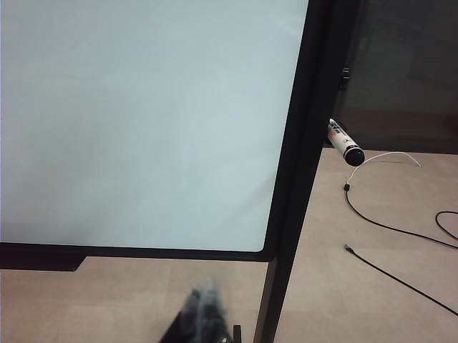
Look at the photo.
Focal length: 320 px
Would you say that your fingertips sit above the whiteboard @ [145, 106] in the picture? no
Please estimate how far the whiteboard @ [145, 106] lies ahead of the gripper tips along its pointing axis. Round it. 22 centimetres
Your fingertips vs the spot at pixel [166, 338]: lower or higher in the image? higher
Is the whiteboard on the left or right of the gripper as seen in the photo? left
